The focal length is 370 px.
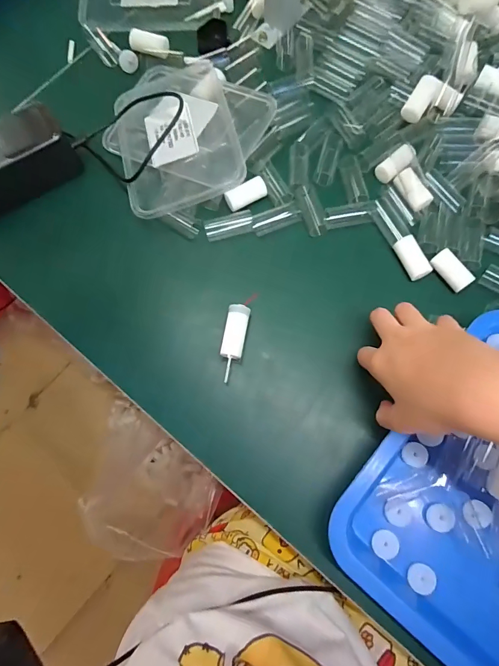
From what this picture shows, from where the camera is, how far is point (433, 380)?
22.2 cm

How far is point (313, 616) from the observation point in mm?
406

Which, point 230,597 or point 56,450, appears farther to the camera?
point 56,450

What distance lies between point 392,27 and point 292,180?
0.237m

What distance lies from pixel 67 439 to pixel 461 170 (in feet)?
3.893

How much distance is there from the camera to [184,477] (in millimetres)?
959

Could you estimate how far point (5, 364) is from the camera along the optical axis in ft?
3.341

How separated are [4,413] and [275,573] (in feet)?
3.143

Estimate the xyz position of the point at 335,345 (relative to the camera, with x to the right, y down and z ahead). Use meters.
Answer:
(0.083, 0.013, 0.345)

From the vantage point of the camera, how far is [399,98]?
15.86 inches

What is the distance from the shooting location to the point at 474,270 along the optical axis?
0.348 metres

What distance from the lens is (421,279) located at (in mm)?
353

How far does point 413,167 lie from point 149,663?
22.28 inches

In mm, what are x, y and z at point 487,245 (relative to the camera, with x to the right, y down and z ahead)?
(234, -86, 352)

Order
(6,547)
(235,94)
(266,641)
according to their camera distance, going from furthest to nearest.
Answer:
(6,547)
(235,94)
(266,641)

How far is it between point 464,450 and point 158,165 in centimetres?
39.3

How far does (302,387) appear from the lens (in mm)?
339

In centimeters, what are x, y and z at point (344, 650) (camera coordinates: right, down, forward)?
(10.3, 34.1, 38.2)

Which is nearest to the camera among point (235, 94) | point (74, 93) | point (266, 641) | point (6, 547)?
point (266, 641)

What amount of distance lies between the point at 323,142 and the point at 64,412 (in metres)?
1.057

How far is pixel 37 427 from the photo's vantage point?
110.2 cm

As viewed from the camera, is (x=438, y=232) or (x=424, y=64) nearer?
(x=438, y=232)

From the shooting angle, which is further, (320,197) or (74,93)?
(74,93)
